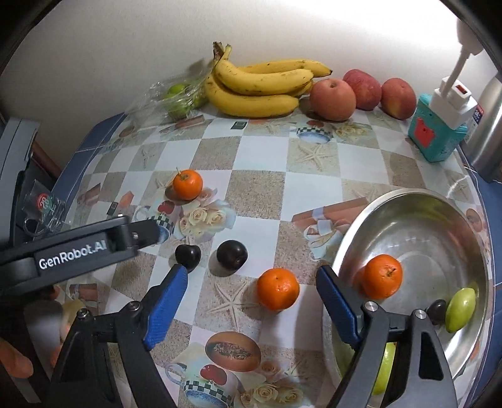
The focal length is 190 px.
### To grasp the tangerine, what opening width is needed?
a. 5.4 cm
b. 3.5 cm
b. 3.5 cm

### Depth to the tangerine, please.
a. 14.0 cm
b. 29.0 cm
a. 14.0 cm

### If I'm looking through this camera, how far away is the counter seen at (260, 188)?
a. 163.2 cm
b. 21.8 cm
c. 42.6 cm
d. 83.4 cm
b. 21.8 cm

